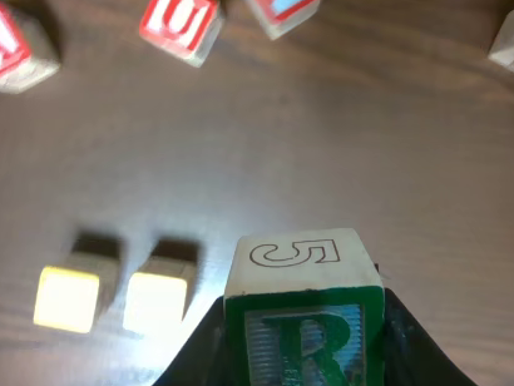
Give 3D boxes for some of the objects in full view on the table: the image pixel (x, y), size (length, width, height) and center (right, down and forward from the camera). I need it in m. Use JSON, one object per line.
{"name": "wooden toy block", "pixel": [72, 295], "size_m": [0.035, 0.035, 0.031], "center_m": [-0.098, 0.054, 0.241]}

